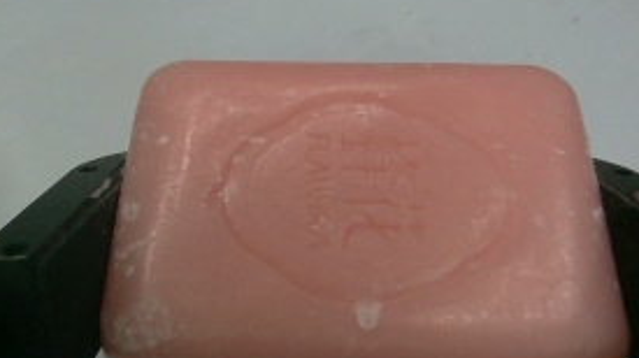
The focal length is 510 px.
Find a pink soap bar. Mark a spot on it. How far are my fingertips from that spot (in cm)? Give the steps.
Where the fingertips would meet: at (338, 184), depth ≈ 11.4 cm
Pink soap bar: at (361, 242), depth ≈ 7.1 cm
Ahead = object depth − fingertip depth = 7.1 − 11.4 = -4.3 cm
Right of the fingertips ≈ 0.0 cm
Down from the fingertips ≈ 0.5 cm
Straight-line distance = √(ahead² + right² + down²) = √((-4.3)² + 0.0² + 0.5²) = 4.3 cm
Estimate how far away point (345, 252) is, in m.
0.071
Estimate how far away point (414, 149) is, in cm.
7.7
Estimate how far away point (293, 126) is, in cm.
7.9
